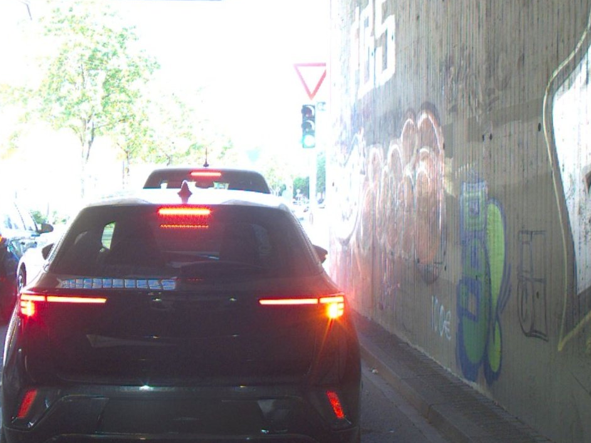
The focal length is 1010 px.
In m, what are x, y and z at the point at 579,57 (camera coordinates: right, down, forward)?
(1.63, -0.90, 5.91)

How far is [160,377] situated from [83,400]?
354 mm

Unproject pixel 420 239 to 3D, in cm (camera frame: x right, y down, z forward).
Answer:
(119, 16, 985)

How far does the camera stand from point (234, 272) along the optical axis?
15.3ft

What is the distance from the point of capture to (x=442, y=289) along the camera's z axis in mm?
8971

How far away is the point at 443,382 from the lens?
8.04 meters

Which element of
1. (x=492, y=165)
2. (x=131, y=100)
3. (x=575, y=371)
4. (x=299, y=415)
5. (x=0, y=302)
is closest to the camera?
(x=299, y=415)

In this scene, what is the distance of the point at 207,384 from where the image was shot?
4.48 metres

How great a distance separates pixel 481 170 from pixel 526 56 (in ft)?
3.97

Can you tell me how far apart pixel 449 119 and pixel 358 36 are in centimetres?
479

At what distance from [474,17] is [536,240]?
203 cm

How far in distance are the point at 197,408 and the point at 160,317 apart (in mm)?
421

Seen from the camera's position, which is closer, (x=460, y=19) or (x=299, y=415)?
(x=299, y=415)

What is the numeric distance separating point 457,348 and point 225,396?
14.2ft

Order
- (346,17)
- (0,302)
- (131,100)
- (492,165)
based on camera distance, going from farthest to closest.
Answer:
(131,100), (346,17), (0,302), (492,165)

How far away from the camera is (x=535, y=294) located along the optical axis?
21.8 feet

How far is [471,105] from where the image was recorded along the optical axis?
26.5ft

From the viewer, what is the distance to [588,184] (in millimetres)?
5839

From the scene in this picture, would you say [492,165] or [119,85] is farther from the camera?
[119,85]

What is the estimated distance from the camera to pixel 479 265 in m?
7.80

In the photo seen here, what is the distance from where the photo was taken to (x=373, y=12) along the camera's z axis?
39.9 feet

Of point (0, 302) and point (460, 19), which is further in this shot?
point (0, 302)

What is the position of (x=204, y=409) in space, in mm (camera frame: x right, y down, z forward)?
(-398, 785, 4445)
